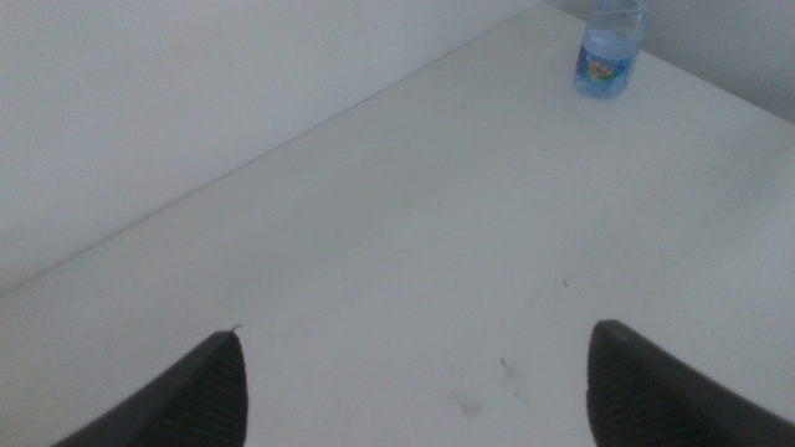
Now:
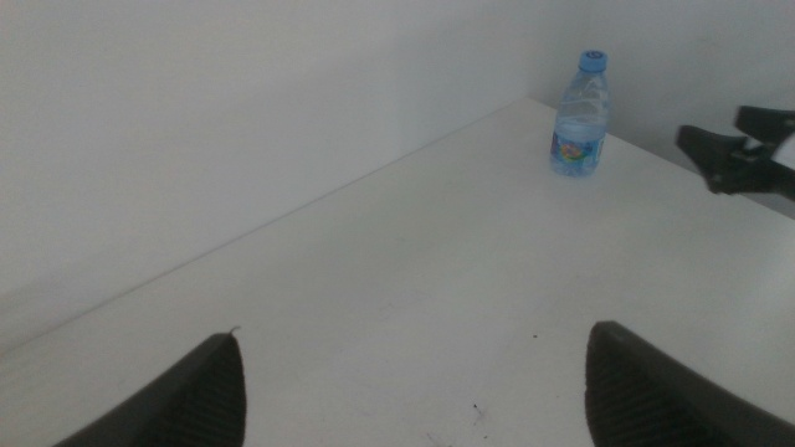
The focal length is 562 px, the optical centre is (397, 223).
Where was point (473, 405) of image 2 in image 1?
[501, 360]
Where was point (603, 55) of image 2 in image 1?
out of view
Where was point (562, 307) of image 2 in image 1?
[592, 249]
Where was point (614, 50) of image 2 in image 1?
out of view
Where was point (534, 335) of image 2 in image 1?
[564, 282]
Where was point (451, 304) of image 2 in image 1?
[471, 247]
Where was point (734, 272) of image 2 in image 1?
[777, 207]
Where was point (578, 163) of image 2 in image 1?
[607, 83]
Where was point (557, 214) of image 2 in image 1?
[583, 142]
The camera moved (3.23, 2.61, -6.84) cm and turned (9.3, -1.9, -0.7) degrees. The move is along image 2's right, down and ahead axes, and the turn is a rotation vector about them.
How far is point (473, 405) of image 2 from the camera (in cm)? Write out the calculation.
Match in image 1: (501, 360)
Lens distortion: small
Corrected for the turn = (501, 360) rotated by (-9.3, 1.9, 0.7) degrees = (524, 464)
Parallax in y = 464 − 405 = 59 px
Pixels from centre = 464 − 223 = 241 px
Depth = (focal length × move down − pixels from centre × move ahead) ÷ parallax = (562 × 2.61 − 241 × (-6.84)) ÷ 59 = (1466.82 − (-1648.44)) ÷ 59 = 3115.26 ÷ 59 = 52.8 cm
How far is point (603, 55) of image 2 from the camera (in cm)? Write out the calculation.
Match in image 1: out of view, so can't triangulate
Depth by eye ≈ 65.4 cm
